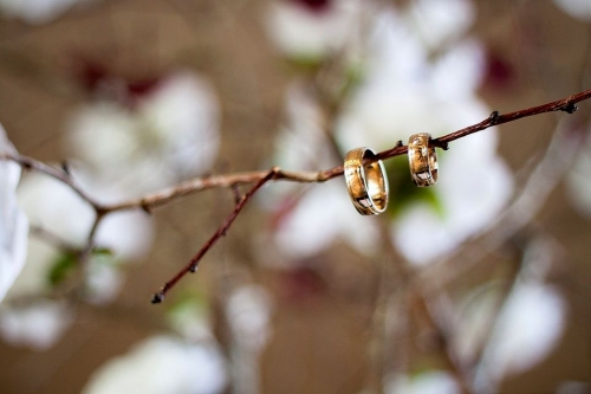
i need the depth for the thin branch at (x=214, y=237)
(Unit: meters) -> 0.274 meters
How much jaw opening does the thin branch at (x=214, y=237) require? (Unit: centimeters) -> 0.2 centimeters
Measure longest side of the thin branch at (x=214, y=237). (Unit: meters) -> 0.056 meters
